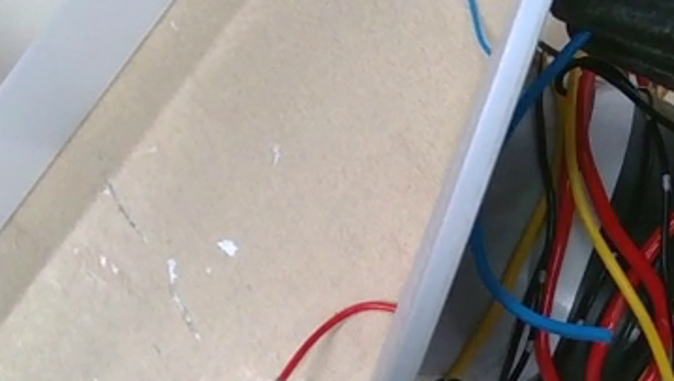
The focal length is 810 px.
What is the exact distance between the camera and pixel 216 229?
0.294 m

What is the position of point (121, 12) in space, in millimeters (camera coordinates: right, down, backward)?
(-69, -57, -274)

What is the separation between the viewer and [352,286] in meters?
0.288

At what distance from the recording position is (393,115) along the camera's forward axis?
0.954ft

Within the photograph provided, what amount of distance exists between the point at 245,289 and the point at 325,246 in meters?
0.033

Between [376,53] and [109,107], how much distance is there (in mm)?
97

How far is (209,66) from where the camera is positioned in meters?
0.298

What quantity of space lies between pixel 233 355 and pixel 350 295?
0.154ft

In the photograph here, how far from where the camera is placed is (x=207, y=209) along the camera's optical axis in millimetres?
295

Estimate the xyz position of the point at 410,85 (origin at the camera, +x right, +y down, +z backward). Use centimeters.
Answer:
(2.7, -3.7, -29.1)

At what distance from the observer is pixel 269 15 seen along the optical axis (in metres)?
0.298

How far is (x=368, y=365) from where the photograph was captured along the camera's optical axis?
0.285m

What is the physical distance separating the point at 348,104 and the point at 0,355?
15.4cm

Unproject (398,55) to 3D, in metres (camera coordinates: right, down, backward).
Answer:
(0.023, -0.048, -0.292)

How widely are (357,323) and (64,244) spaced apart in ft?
0.357

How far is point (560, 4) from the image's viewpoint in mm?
120

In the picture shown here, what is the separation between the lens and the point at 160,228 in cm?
29.6

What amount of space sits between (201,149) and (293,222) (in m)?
0.042
